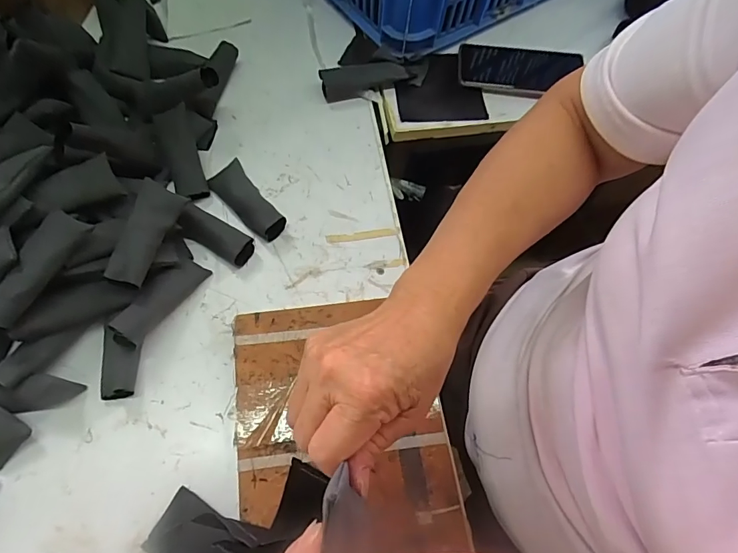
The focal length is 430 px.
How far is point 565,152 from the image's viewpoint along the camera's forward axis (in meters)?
0.30

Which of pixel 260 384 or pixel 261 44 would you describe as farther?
pixel 261 44

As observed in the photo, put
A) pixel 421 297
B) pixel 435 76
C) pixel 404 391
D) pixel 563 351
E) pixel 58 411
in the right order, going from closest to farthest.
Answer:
1. pixel 404 391
2. pixel 421 297
3. pixel 563 351
4. pixel 58 411
5. pixel 435 76

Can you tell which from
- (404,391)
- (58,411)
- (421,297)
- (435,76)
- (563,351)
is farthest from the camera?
(435,76)

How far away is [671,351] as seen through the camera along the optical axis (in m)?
0.21

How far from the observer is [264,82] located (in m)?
0.55

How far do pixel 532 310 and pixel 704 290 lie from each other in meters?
0.19

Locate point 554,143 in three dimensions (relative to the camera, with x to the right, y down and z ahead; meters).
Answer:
(0.121, -0.088, 0.296)

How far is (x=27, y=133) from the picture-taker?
0.41 metres

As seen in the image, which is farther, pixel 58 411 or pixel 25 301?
pixel 58 411

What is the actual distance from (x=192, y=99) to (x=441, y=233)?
361 mm

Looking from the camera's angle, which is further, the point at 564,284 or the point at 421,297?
the point at 564,284

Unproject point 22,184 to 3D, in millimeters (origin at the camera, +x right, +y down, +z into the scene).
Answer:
(-297, -79, 356)

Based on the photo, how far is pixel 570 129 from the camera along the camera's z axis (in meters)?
0.30

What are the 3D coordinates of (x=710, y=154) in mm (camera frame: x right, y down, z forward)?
(148, -53, 198)

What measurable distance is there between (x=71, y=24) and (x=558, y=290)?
0.62m

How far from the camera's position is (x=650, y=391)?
0.22 metres

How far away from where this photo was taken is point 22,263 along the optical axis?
1.124 ft

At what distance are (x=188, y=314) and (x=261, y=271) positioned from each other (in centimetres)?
8.3

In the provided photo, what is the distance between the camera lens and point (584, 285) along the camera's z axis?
349mm

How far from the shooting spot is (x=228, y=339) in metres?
0.41

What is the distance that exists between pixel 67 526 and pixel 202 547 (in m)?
0.12

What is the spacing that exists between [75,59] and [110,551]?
1.563 ft
